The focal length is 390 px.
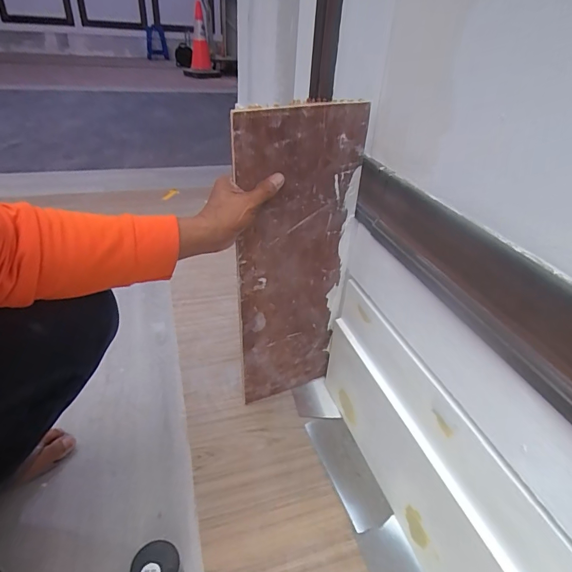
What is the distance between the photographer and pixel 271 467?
27.08 inches

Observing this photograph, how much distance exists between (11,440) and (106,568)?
0.793 ft

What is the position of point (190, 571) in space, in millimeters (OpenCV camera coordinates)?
(-135, 404, 553)

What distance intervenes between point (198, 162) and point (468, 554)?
68.60 inches

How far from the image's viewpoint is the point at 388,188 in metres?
0.541

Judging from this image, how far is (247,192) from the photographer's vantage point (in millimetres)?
511

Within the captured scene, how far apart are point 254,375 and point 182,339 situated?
265 millimetres

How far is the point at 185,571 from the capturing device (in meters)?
0.551

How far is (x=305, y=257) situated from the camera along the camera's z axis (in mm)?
633

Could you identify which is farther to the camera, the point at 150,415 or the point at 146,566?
the point at 150,415

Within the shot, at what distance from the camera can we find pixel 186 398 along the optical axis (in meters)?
0.798

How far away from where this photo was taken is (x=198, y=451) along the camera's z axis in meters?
0.701

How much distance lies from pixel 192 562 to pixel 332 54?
82.1 cm

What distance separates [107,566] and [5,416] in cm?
28.5

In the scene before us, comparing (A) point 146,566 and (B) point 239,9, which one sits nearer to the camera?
(A) point 146,566

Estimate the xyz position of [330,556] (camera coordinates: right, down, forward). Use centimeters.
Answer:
(6.6, 40.1, 57.9)

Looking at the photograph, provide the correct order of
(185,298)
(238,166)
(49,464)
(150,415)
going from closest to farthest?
(238,166) < (49,464) < (150,415) < (185,298)

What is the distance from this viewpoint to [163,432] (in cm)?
72.9

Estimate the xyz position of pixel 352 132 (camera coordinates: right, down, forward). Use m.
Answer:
(0.092, -0.213, 0.545)

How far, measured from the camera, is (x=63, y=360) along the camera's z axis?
441 mm

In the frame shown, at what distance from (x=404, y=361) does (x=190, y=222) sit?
13.83 inches

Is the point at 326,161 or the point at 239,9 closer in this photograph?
the point at 326,161

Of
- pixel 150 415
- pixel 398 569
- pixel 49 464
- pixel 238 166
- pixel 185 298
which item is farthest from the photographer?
pixel 185 298
